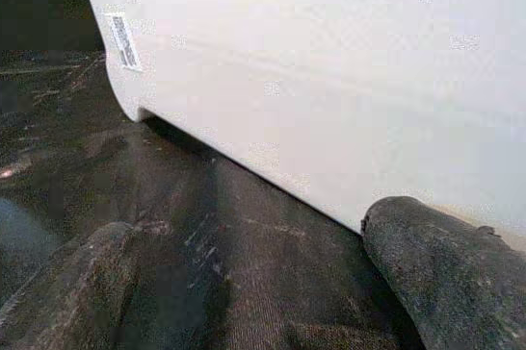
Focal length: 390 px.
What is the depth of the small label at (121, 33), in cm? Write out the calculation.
Physical size ~ 3.2 cm
Edge pixels: (115, 14), (134, 69)
Size in the image = sqrt((134 - 115)**2 + (69 - 14)**2) = 58 px
Distance from the camera = focal length * physical size / size in the image = 390 * 3.2 / 58 = 21.5 cm
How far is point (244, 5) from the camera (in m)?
0.126
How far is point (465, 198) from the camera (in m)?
0.093
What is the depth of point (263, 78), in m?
0.136
